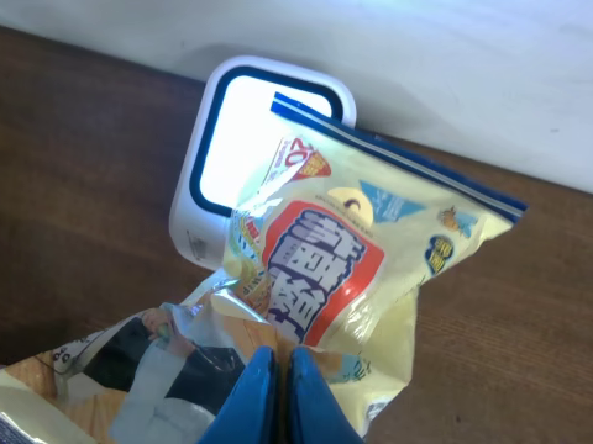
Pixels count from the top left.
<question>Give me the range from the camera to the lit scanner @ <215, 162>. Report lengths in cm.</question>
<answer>Approximately 23.1 cm.</answer>
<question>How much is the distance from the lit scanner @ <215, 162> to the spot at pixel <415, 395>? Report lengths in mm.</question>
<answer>Approximately 195 mm.</answer>
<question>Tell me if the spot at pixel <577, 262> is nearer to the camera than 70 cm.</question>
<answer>Yes.</answer>
